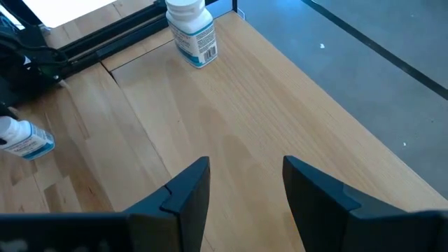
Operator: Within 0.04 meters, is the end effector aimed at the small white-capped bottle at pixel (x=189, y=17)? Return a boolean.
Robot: false
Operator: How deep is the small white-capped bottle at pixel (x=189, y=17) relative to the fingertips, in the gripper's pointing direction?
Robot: The small white-capped bottle at pixel (x=189, y=17) is 6.6 inches ahead.
